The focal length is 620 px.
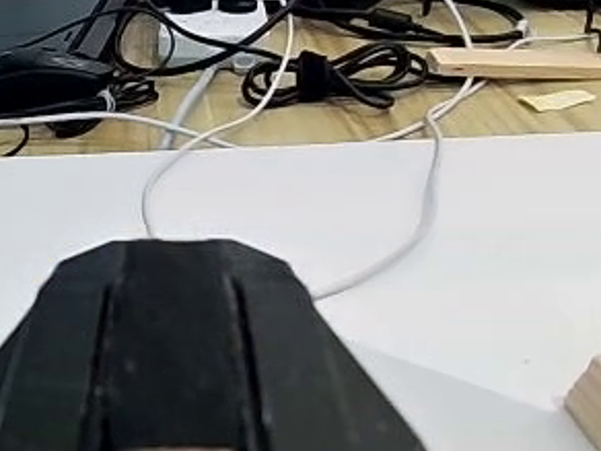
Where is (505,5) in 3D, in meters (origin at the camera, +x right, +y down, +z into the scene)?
(0.184, -0.204, 0.637)

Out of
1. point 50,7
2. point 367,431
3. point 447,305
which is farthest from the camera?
point 50,7

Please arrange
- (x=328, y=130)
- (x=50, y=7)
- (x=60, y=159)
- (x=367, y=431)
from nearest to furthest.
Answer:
(x=367, y=431), (x=60, y=159), (x=328, y=130), (x=50, y=7)

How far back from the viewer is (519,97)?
0.479 meters

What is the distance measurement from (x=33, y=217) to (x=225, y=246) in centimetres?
24.9

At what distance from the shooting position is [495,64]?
1.621ft

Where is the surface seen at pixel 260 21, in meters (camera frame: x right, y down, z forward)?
(-0.034, -0.166, 0.516)

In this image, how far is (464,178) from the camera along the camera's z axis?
0.365 metres

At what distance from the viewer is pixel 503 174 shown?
0.372 m

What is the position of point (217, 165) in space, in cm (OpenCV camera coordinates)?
(-4.8, -3.5, 35.4)

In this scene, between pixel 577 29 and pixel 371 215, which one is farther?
pixel 577 29

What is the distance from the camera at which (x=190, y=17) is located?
1.662 feet

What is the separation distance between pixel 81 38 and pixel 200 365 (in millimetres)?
459

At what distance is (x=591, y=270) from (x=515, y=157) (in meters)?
0.102

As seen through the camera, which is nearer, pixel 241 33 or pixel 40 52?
pixel 40 52

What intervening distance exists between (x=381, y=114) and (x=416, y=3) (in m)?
0.256

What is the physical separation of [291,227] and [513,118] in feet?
0.696

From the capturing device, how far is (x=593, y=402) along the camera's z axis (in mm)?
232

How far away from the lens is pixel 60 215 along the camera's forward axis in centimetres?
30.2

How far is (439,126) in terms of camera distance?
433 mm

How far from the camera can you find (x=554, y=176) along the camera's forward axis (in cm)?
37.4

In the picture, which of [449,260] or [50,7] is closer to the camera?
[449,260]

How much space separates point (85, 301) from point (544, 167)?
350 millimetres
